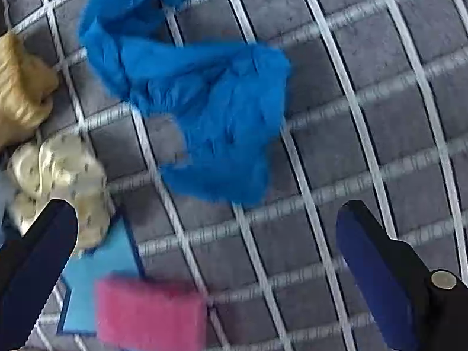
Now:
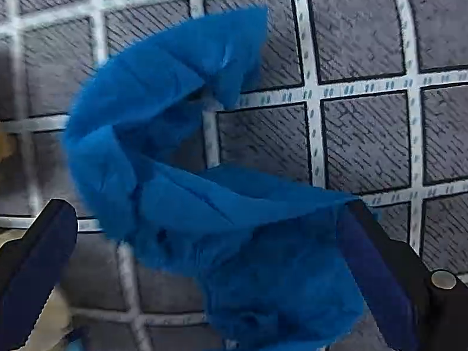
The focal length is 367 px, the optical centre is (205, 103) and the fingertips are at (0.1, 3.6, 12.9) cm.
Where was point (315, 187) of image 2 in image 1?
[248, 42]
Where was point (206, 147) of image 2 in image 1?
[173, 36]
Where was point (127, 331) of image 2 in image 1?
[152, 191]
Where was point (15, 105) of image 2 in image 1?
[57, 53]
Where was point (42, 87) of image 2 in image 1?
[72, 36]
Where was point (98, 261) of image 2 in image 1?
[124, 140]
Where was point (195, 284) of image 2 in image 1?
[175, 127]
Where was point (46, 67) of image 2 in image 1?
[72, 23]
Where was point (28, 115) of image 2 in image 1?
[64, 55]
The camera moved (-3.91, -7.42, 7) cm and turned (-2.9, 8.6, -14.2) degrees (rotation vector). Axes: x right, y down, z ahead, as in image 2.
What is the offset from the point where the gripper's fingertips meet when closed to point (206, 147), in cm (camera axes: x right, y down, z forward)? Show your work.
Match in image 1: (173, 36)
Lens distortion: small
Without the rotation = (173, 36) rotated by (2.9, -8.6, 14.2) degrees = (137, 2)
Disparity in y = 2 - 147 = -145 px
Pixels from centre = 2 - 103 = -101 px
Depth = (focal length × move down - pixels from centre × move ahead) / disparity = (367 × (-7.42) - (-101) × 7) / (-145) = (-2723.14 - (-707)) / (-145) = -2016.14 / (-145) = 13.9 cm
Right of the camera = (x - centre x) × depth / focal length = (206 - 205) × 13.9 / 367 = 0.0 cm
Down from the camera = (y - centre y) × depth / focal length = (147 - 103) × 13.9 / 367 = 1.7 cm
Offset = (right, down, depth) - fingertips = (0.0, 1.7, 13.9) - (0.1, 3.6, 12.9) = (-0.1, -1.9, 1.0) cm
Between the fingers? maybe
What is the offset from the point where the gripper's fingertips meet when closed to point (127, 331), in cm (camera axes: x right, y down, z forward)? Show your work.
Match in image 1: (152, 191)
Lens distortion: too large to triangulate
Depth ≈ 14.1 cm
Right of the camera ≈ -3.6 cm
Down from the camera ≈ 10.4 cm
Offset = (right, down, depth) - fingertips = (-3.6, 10.4, 14.1) - (0.1, 3.6, 12.9) = (-3.7, 6.8, 1.2) cm
Between the fingers? no
